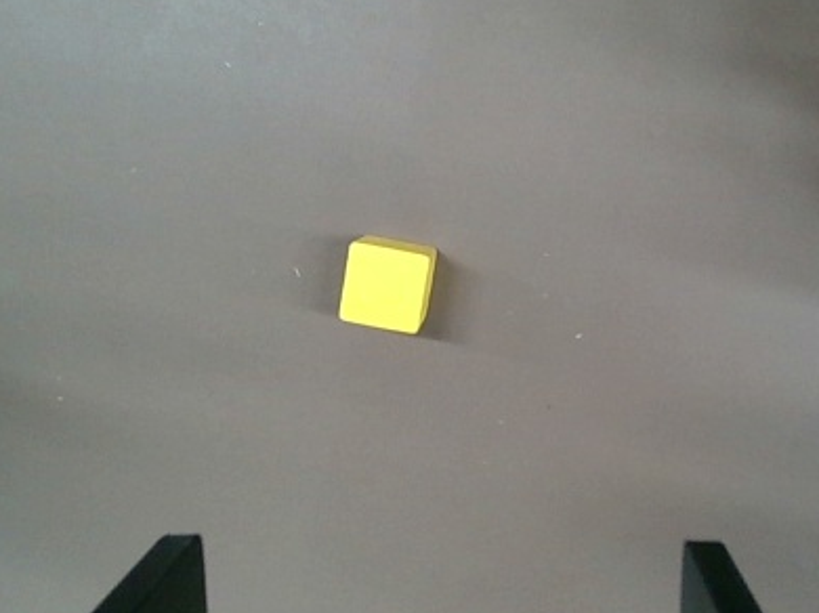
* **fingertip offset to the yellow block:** 5.6 centimetres to the left, then 1.6 centimetres up, then 33.8 centimetres forward
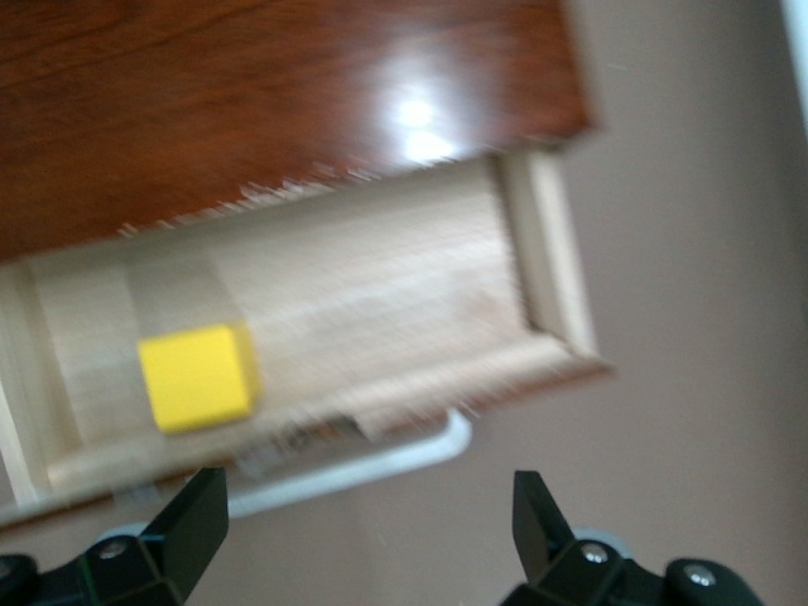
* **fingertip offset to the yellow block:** 10.0 centimetres to the left, then 1.2 centimetres up, then 10.2 centimetres forward
